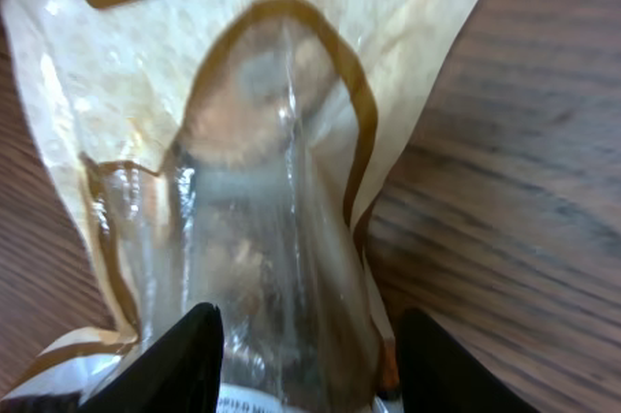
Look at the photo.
In the end effector's own frame, reaching the packet takes a move of 2.1 cm left, 5.1 cm up and 4.5 cm forward.
